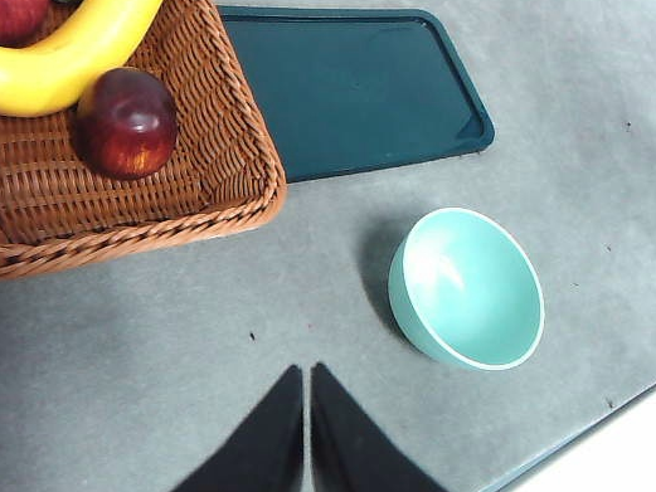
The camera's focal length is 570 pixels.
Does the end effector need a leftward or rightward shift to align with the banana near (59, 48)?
Left.
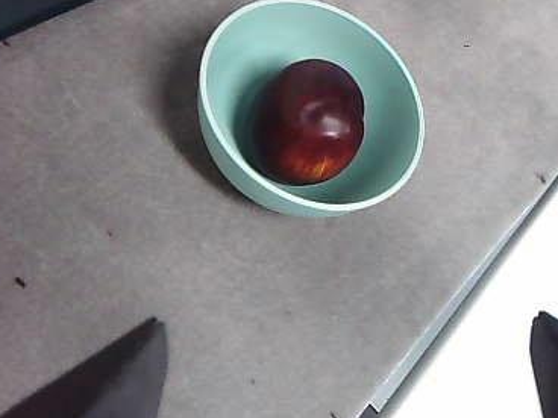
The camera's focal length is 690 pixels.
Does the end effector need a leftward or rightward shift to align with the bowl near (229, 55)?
Left.
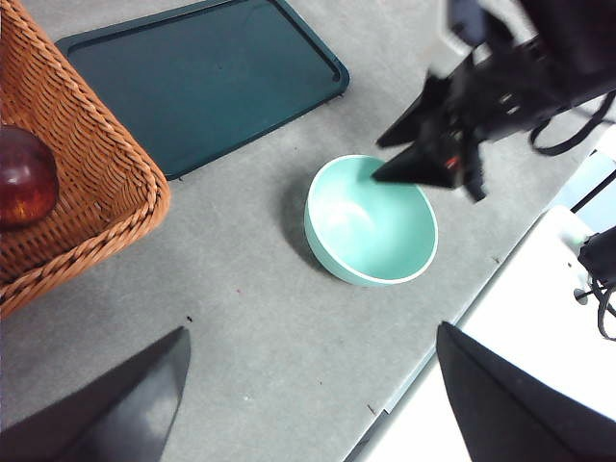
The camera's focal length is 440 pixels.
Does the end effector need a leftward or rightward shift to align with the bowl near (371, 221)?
Right.
